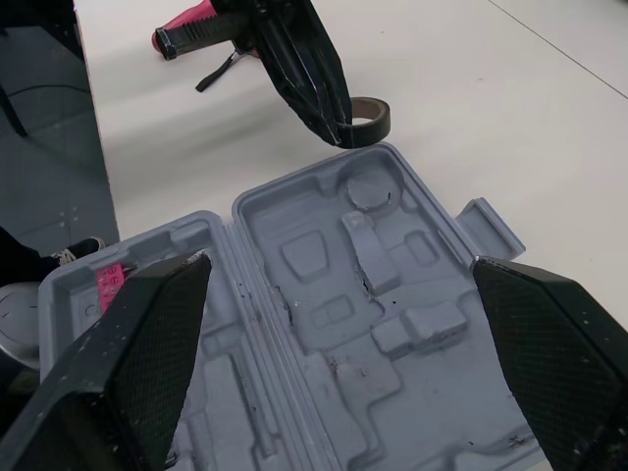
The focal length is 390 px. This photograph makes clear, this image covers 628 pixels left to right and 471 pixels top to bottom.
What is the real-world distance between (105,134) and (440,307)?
312 millimetres

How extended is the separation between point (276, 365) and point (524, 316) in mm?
142

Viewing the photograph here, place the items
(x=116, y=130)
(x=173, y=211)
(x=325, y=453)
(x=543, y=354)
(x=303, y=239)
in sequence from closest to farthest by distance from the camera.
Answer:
(x=543, y=354), (x=325, y=453), (x=303, y=239), (x=173, y=211), (x=116, y=130)

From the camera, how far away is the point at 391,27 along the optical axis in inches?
14.39

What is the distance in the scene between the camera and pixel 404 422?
18.7 cm

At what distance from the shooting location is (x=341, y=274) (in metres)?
0.231

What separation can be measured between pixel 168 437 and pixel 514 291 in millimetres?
76

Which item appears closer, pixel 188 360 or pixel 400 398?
pixel 188 360

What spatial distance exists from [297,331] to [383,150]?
0.133m

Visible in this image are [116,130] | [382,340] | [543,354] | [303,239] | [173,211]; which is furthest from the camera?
[116,130]

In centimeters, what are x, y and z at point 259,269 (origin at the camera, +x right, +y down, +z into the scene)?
(-3.3, 1.9, 23.1)

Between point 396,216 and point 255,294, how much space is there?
0.101 metres

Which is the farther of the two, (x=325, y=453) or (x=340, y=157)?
(x=340, y=157)

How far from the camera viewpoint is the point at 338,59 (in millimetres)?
197

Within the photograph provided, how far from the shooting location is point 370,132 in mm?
197

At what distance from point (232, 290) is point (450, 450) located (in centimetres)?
13.9

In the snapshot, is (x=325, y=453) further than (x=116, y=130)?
No

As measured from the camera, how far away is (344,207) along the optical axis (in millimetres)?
255

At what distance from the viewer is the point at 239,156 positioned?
0.299m

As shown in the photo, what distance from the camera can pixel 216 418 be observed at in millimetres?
188

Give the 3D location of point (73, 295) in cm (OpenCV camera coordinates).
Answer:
(-15.5, 3.7, 24.5)

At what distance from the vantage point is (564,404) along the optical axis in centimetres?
6.7

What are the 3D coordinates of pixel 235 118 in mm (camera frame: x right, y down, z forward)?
(-67, -102, 323)
